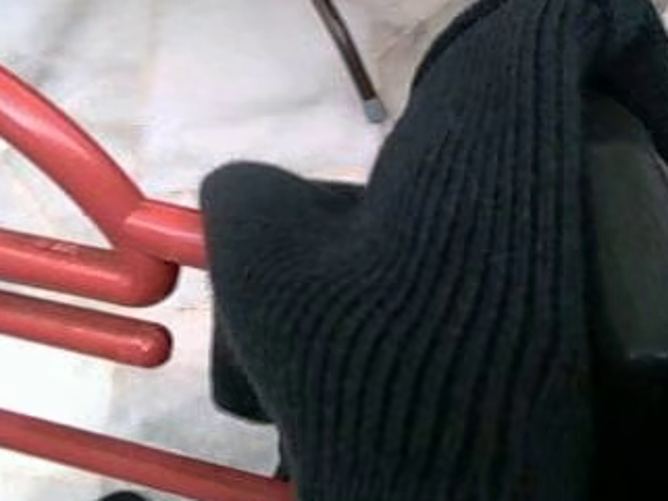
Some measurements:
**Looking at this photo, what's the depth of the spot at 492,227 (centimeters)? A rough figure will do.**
Its depth is about 6 cm.

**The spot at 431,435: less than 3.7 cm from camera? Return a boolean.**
false

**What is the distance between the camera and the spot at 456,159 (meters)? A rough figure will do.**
I'd say 0.07 m.

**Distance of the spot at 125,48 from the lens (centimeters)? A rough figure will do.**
About 108 cm.

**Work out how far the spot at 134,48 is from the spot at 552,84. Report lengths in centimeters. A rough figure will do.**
It comes to 108 cm.

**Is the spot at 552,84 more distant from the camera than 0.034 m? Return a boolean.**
true

